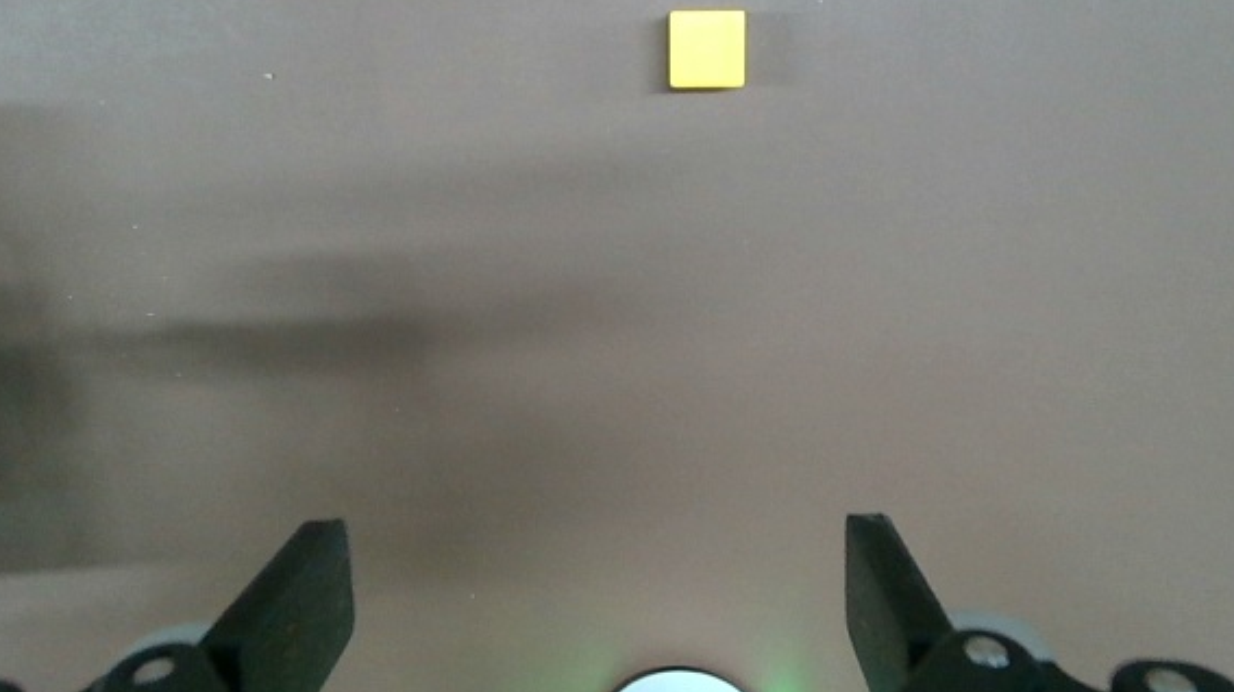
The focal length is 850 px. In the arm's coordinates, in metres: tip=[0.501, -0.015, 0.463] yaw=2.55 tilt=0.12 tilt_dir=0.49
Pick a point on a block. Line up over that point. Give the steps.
Block: pixel (704, 35)
Going straight down, the gripper lands at: (667, 166)
Gap right in the picture ≈ 0.027 m
Gap up in the picture ≈ 0.094 m
Picture right, in the arm's axes = (cos(yaw), sin(yaw)) = (cos(2.55), sin(2.55)) = (-0.830, 0.558)
Picture up, in the arm's axes = (-sin(yaw), cos(yaw)) = (-0.558, -0.830)
Move = gap right · picture right + gap up · picture up = 0.027 · (-0.830, 0.558) + 0.094 · (-0.558, -0.830) = (-0.075, -0.063) m
Target = tip + move = (0.501, -0.015) + (-0.075, -0.063) = (0.426, -0.078) m
Distance to move = √((-0.075)² + (-0.063)²) = 0.098 m
Lined up already (within 0.02 m)? 0.098 ≥ 0.02, so no
